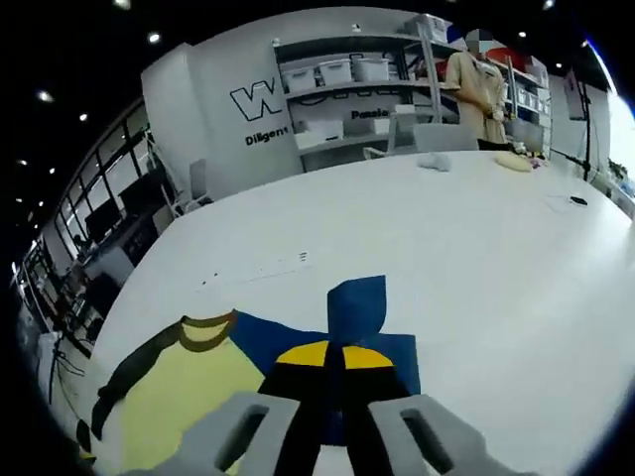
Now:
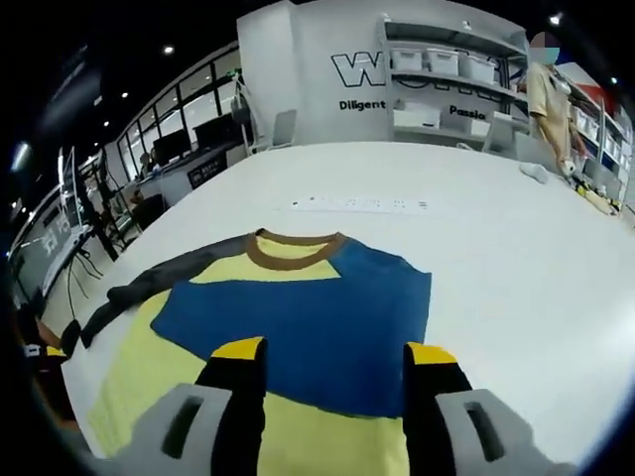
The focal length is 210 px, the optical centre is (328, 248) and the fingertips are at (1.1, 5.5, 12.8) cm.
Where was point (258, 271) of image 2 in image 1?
[189, 355]
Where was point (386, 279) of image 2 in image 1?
[271, 344]
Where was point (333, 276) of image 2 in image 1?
[235, 349]
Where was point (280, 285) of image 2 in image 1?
[205, 363]
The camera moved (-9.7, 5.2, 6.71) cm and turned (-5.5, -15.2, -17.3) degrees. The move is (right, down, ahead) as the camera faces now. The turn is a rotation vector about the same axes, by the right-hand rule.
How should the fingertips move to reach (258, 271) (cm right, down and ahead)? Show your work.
In image 1: (189, 355)
Lens distortion: too large to triangulate
Estimated depth: about 24.1 cm
Right of the camera: about -8.4 cm
Down from the camera: about 2.8 cm
Offset = (right, down, depth) - fingertips = (-8.4, 2.8, 24.1) - (1.1, 5.5, 12.8) = (-9.5, -2.7, 11.3) cm
Between the fingers? no
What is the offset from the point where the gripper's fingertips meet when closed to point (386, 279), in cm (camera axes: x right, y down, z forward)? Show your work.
In image 1: (271, 344)
Lens distortion: too large to triangulate
Estimated depth: about 20.8 cm
Right of the camera: about 6.0 cm
Down from the camera: about 3.2 cm
Offset = (right, down, depth) - fingertips = (6.0, 3.2, 20.8) - (1.1, 5.5, 12.8) = (4.9, -2.3, 8.0) cm
Between the fingers? no
